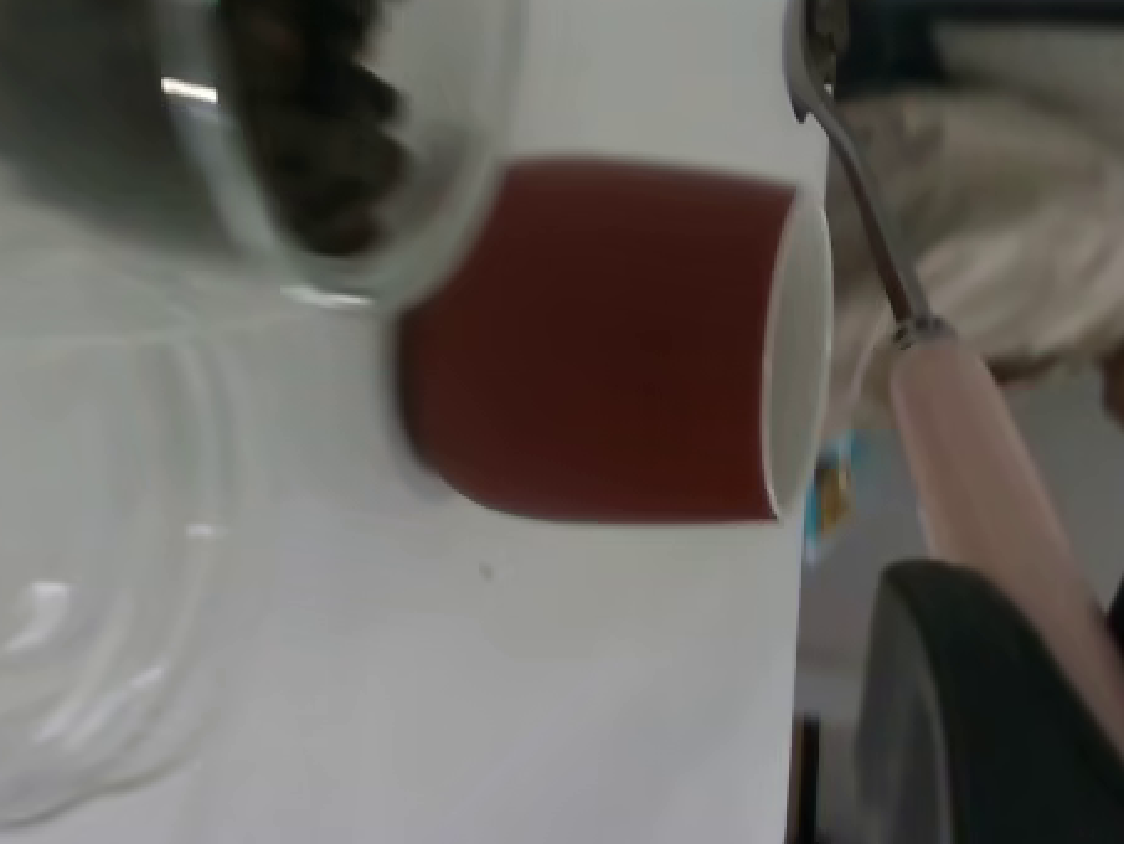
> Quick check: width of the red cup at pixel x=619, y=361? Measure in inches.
4.2 inches
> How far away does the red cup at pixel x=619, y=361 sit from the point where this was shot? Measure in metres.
0.329 metres
